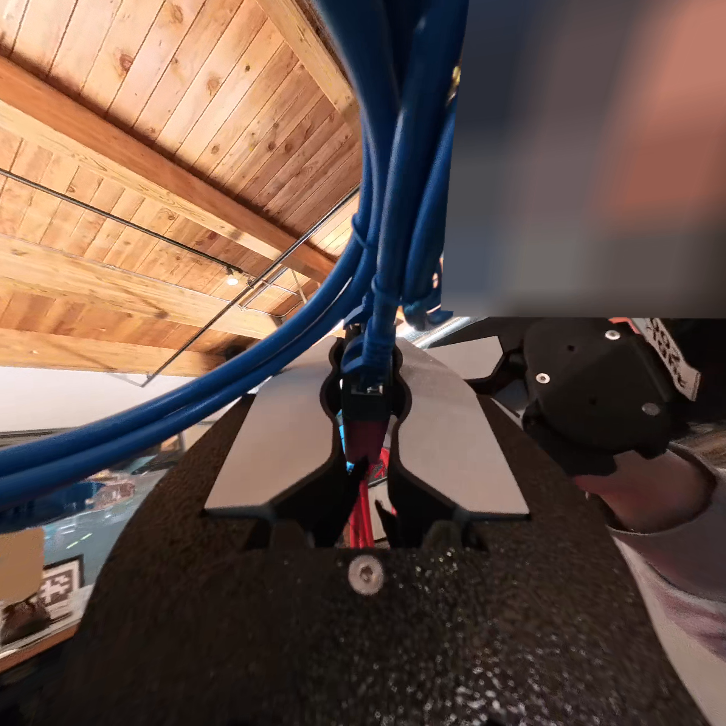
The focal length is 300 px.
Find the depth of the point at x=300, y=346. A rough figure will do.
0.10 m
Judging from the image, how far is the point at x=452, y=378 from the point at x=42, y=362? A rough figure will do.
4.39 m
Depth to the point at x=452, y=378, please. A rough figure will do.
0.10 m
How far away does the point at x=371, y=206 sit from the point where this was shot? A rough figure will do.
0.07 m
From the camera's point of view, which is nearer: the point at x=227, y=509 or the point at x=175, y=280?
the point at x=227, y=509
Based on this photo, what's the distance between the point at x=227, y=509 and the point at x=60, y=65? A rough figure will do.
2.74 m
